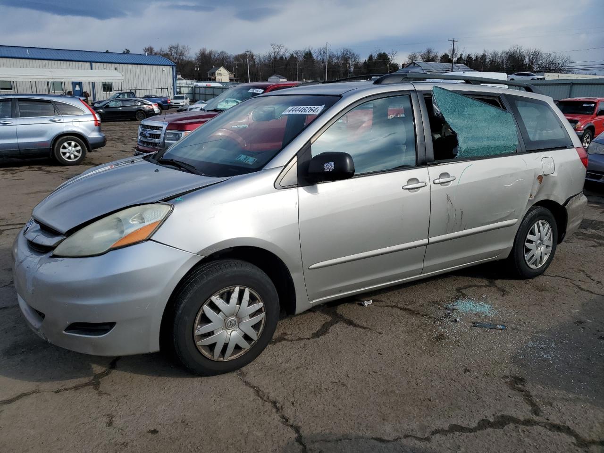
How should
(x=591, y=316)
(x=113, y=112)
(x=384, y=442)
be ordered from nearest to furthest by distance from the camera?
(x=384, y=442) < (x=591, y=316) < (x=113, y=112)

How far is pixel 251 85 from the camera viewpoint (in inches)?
398

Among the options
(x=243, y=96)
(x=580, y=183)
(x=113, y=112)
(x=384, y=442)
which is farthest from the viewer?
(x=113, y=112)

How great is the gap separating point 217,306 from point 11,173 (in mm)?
9288

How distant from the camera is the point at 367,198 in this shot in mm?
3186

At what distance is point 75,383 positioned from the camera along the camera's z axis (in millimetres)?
2801

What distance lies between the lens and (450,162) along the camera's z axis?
11.9ft

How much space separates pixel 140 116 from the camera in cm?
2888

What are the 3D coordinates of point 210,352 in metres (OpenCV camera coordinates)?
(-0.53, 0.73, 2.76)

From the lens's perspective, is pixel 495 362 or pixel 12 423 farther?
pixel 495 362

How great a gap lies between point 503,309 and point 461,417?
1.58 metres

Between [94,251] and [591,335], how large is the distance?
3396 mm

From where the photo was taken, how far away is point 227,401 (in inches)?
104

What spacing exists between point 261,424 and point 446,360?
1.31 metres

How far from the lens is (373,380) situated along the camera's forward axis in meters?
2.85

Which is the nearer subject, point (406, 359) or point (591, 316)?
point (406, 359)

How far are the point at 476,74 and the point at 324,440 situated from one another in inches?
897

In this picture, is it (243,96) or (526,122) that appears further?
(243,96)

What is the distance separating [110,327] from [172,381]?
55 cm

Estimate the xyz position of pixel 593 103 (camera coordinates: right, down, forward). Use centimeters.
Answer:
(910, -383, 1486)

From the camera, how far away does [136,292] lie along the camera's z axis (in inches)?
97.5

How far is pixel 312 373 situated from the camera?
2922 mm

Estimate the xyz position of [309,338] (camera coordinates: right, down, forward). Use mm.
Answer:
(52, 788, 3365)
